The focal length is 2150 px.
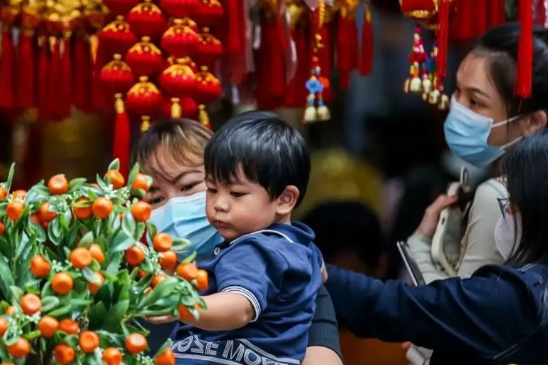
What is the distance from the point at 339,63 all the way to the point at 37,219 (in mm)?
2555

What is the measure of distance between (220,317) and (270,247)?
0.36m

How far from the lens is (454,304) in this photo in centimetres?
375

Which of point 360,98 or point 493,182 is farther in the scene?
point 360,98

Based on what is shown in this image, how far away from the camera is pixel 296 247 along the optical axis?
10.8ft

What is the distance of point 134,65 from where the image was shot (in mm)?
4412

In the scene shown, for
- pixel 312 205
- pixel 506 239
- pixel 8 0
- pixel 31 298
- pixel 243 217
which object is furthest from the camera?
pixel 312 205

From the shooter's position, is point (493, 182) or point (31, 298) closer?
point (31, 298)

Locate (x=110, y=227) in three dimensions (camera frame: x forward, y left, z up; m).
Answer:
(2.67, 0.20, -0.06)

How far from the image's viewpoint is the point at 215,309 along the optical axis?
284 centimetres

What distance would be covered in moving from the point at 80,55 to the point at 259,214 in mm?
1772

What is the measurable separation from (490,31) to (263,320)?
158cm

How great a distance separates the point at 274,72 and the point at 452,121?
54 cm

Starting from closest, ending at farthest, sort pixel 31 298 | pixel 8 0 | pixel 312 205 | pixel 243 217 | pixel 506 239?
pixel 31 298
pixel 243 217
pixel 506 239
pixel 8 0
pixel 312 205

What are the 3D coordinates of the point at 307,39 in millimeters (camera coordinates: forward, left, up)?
(5160, -80, 344)

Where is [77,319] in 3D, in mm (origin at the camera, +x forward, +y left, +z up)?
(2611, 239, -166)

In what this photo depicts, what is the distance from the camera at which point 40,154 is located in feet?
18.9

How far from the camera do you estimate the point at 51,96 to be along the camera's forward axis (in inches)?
196

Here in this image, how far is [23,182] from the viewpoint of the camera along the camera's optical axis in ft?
19.0

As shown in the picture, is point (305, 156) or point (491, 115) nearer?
point (305, 156)

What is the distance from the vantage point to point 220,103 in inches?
221

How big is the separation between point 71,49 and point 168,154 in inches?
40.2

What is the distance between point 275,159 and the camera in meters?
3.33
